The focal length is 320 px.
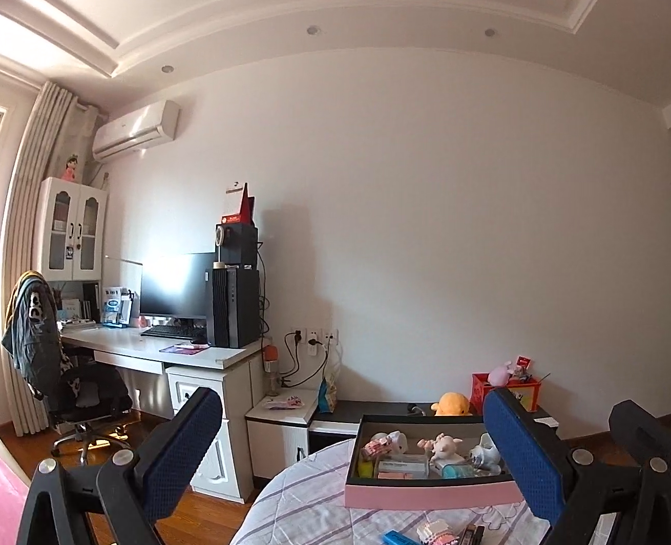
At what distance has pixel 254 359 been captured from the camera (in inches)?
57.84

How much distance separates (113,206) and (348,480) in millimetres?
2521

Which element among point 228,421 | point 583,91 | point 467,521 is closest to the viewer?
point 467,521

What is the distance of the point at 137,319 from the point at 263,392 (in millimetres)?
1076

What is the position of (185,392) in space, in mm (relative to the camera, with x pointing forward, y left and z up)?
(1181, 654, -503)

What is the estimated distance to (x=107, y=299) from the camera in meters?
1.886

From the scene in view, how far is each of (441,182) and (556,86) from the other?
126.7 centimetres

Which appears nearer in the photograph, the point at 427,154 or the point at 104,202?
the point at 427,154

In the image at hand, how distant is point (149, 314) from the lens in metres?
1.657

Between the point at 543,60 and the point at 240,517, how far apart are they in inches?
127.21

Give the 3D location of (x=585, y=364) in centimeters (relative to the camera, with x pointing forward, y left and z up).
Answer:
(140.9, -151.4, -53.0)

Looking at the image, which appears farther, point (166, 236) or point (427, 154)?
point (166, 236)

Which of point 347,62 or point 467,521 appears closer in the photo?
point 467,521

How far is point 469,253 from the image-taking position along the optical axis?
1.573 meters

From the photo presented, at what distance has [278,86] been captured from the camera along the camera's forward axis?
5.944ft

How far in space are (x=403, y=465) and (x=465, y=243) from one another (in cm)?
136.6

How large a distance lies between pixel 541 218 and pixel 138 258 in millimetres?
2593

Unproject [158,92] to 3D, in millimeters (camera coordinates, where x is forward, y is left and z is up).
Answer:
(2000, 1468, 1512)

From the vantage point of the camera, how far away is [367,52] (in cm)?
173.4

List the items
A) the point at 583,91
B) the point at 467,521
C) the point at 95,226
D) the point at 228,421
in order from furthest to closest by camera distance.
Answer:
the point at 95,226 > the point at 583,91 > the point at 228,421 > the point at 467,521

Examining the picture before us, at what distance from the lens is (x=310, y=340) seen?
5.358ft

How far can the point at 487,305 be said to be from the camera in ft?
5.051

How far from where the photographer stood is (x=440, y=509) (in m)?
0.351
